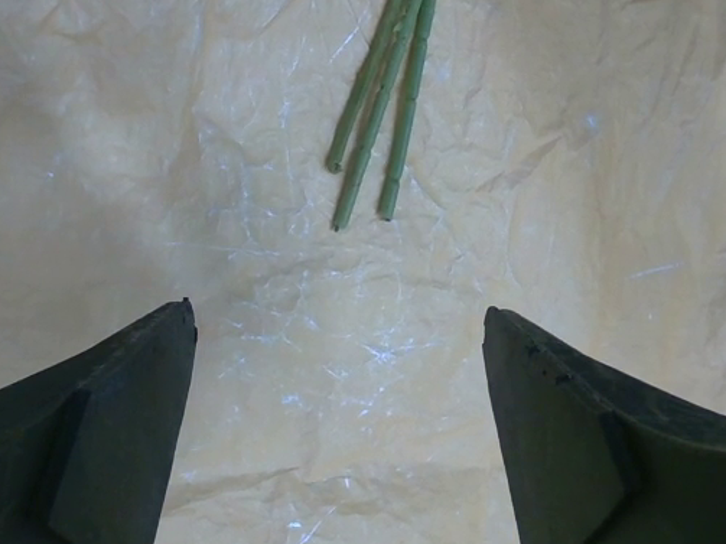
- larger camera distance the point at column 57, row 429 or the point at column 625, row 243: The point at column 625, row 243.
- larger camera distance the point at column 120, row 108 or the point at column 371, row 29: The point at column 371, row 29.
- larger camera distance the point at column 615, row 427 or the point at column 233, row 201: The point at column 233, row 201.
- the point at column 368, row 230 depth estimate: 23.2 centimetres.
